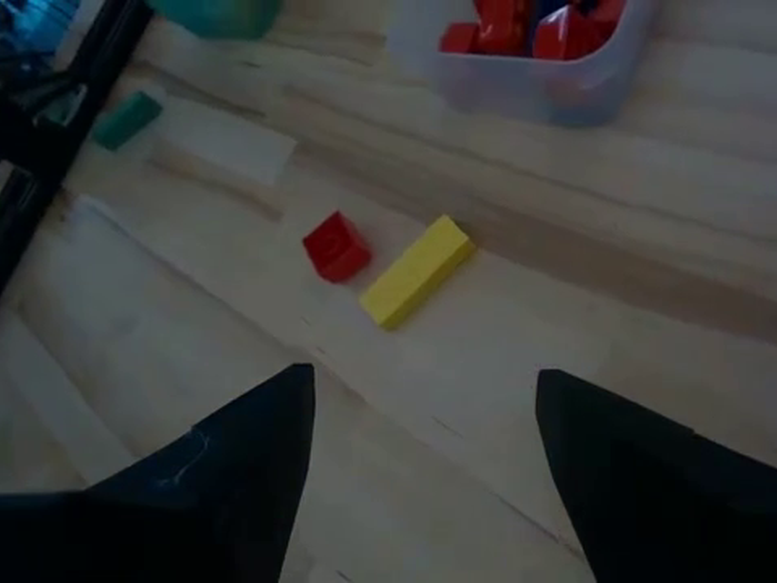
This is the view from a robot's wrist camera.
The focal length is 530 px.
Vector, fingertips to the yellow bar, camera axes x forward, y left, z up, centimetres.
(19.6, -0.9, 3.2)
